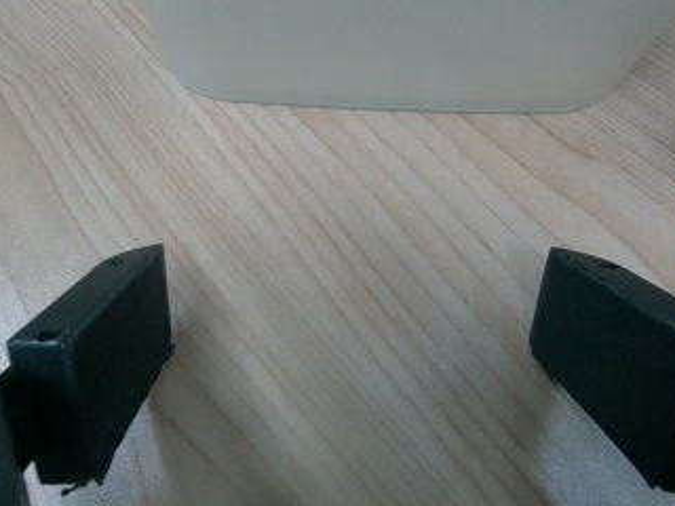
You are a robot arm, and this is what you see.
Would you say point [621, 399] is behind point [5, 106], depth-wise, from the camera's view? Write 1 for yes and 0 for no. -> 0
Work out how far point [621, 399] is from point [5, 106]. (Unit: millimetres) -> approximately 170 millimeters
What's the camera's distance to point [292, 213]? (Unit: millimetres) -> approximately 119 millimeters
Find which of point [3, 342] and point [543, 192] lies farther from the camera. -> point [543, 192]
